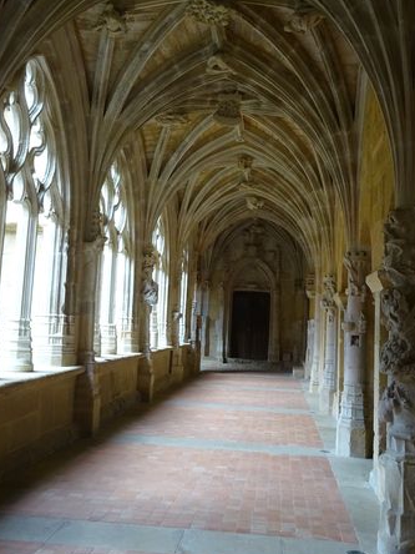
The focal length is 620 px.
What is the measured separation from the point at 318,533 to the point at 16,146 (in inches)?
222

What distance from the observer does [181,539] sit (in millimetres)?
5158

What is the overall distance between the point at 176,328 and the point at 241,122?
25.8ft

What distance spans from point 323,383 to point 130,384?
4.53m

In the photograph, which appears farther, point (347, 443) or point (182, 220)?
point (182, 220)

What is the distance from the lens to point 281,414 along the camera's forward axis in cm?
1272

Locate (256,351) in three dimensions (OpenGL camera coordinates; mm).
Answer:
(2479, -3761, -31753)

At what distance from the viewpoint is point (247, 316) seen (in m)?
31.6

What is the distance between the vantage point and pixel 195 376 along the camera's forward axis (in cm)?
2213

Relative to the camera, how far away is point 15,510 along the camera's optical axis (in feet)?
18.7

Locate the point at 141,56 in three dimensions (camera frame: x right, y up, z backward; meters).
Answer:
(-0.99, 3.30, -9.16)

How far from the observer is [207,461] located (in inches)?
319

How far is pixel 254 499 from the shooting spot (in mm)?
6405

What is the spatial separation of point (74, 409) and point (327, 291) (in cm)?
668

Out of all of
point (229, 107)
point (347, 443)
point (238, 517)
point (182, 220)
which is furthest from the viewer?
point (182, 220)

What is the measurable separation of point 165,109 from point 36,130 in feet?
9.94

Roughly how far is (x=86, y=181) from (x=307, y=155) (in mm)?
6181

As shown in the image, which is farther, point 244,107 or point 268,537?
point 244,107

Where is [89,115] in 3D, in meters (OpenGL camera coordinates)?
(-1.83, 2.49, -9.48)

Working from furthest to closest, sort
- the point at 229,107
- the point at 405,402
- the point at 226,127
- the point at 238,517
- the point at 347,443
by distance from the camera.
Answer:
the point at 226,127
the point at 229,107
the point at 347,443
the point at 238,517
the point at 405,402

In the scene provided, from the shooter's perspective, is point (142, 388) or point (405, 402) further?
point (142, 388)

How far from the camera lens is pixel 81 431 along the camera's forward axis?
930 cm

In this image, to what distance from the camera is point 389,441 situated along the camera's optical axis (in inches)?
199
